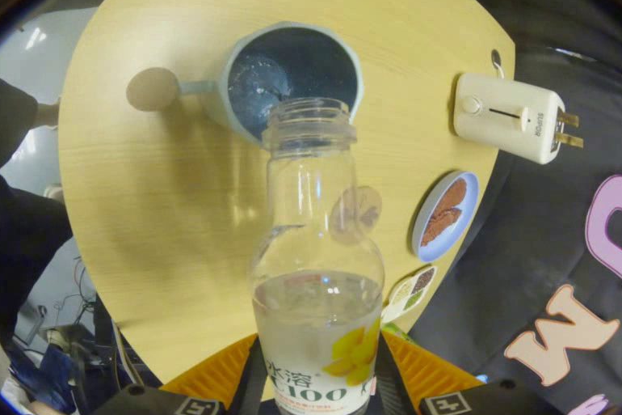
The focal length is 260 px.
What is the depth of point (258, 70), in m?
0.183
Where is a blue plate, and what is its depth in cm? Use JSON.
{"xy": [426, 252], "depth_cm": 49.0}
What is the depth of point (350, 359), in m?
0.102
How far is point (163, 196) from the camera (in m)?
0.205
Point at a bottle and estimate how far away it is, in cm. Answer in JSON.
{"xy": [319, 275], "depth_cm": 9.6}
